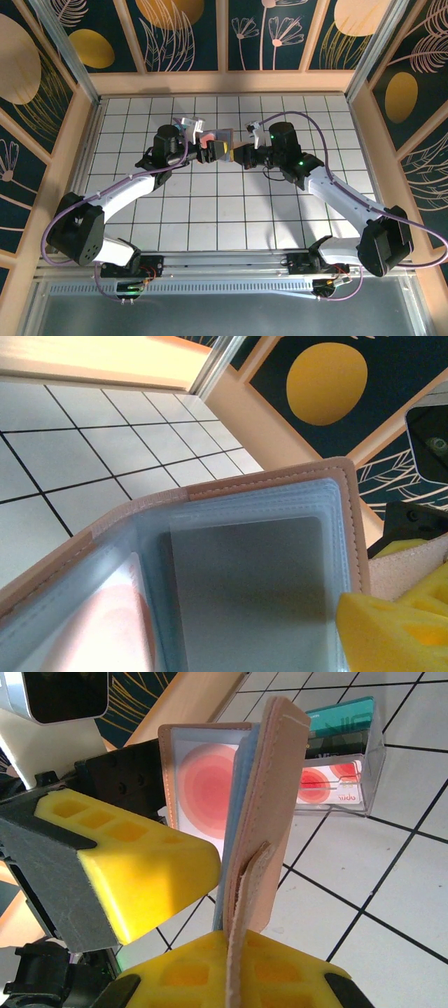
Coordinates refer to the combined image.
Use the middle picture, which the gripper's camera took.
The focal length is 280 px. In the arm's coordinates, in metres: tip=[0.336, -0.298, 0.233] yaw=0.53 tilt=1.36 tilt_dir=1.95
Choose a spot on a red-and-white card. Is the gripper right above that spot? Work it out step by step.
Red-and-white card: pixel (105, 630)
Going straight down, the gripper lands at: (155, 658)
Gap right in the image ≈ -0.033 m
Gap up in the image ≈ -0.011 m (as if seen from straight overhead; perspective puts the point's pixel above the landing spot)
Image right, in the arm's axes = (cos(yaw), sin(yaw)) = (cos(0.53), sin(0.53)) = (0.863, 0.506)
Image up, in the arm's axes = (-sin(yaw), cos(yaw)) = (-0.506, 0.863)
Move = gap right × image right + gap up × image up = -0.033 × (0.863, 0.506) + (-0.011) × (-0.506, 0.863) = (-0.023, -0.026) m
Goal = tip + move = (0.336, -0.298) + (-0.023, -0.026) = (0.313, -0.324) m
Distance to move = √((-0.023)² + (-0.026)²) = 0.035 m
Lined up (within 0.02 m)? 0.035 ≥ 0.02, so no
